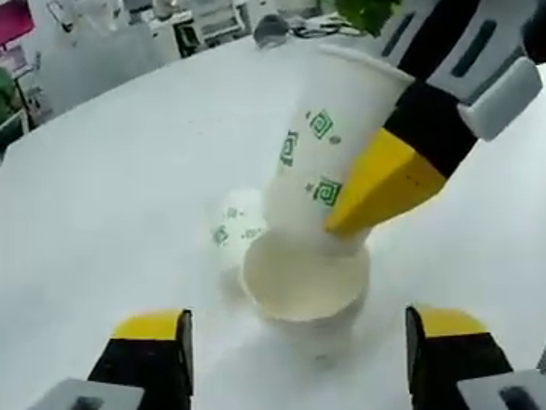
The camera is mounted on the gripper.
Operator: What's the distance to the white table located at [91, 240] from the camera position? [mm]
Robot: 384 millimetres or so.
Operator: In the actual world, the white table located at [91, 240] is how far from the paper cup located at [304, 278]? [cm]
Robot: Straight line: 34 centimetres.
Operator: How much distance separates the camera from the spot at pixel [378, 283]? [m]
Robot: Around 0.28 metres.
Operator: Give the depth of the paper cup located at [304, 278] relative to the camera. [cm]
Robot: Roughly 17 centimetres from the viewpoint.
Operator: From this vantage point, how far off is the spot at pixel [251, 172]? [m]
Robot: Roughly 0.44 metres from the viewpoint.
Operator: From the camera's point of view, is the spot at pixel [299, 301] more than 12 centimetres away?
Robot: Yep
